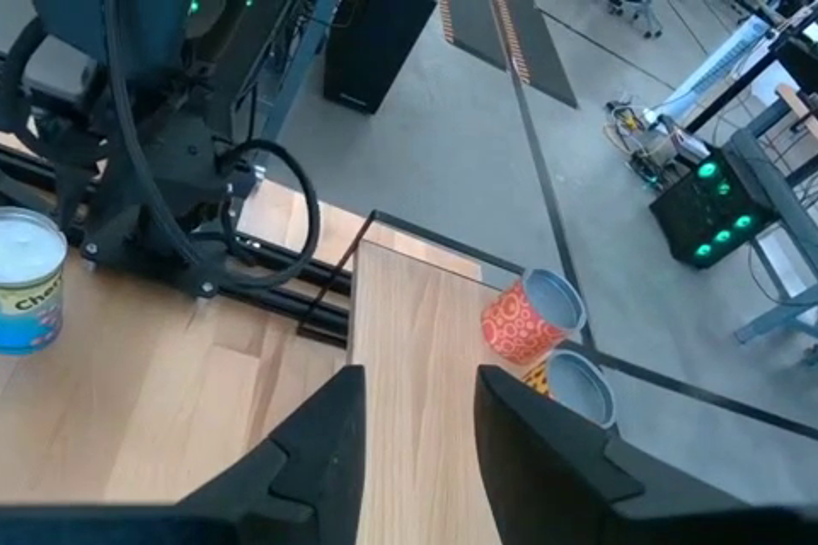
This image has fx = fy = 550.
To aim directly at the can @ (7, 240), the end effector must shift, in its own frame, down.
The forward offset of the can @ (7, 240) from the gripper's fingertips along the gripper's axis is 275 millimeters.
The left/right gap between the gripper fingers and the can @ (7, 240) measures 265 millimeters left.
